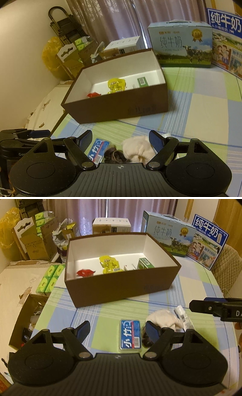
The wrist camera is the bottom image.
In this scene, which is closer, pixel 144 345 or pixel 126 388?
pixel 126 388

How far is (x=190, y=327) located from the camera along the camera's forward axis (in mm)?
298

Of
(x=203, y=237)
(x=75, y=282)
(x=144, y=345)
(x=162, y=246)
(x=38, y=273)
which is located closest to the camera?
(x=75, y=282)

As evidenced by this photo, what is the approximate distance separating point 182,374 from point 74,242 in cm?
47.9

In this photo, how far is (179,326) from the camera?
0.272m

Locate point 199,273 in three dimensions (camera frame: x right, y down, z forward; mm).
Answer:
(452, -122, 496)

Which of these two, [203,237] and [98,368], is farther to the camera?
[203,237]

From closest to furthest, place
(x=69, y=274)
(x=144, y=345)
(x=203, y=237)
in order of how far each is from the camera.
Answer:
(x=144, y=345) < (x=69, y=274) < (x=203, y=237)

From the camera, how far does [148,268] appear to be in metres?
0.280

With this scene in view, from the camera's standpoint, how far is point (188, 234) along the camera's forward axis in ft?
1.449

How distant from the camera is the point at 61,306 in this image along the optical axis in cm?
32.8

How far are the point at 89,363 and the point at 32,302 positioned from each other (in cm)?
70.8

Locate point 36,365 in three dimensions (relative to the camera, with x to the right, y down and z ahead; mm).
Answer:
(-45, 39, 41)

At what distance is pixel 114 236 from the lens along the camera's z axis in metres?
0.422

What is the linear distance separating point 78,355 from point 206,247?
0.738 metres

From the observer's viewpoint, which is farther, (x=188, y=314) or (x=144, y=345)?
(x=188, y=314)

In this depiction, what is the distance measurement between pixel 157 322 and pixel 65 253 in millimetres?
1025

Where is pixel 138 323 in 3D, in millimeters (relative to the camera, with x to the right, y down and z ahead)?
(54, 72, 283)

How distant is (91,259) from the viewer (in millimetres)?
474

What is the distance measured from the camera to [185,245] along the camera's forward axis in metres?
0.498

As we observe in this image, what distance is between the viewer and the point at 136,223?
49.84 inches

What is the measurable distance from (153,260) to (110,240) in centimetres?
20.3

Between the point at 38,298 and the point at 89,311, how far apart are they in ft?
1.411
